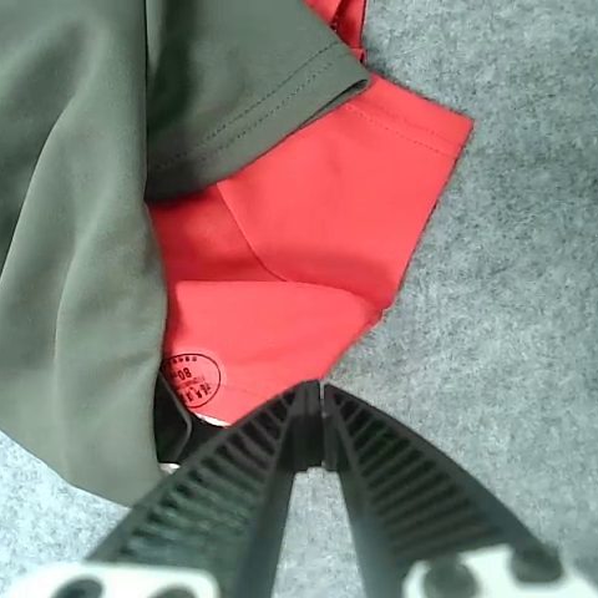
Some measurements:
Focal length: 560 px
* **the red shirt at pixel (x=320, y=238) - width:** 8 cm
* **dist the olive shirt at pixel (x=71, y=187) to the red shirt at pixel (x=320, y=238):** 9 cm
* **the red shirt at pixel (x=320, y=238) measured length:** 13 cm
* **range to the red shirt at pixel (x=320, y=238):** 24 cm
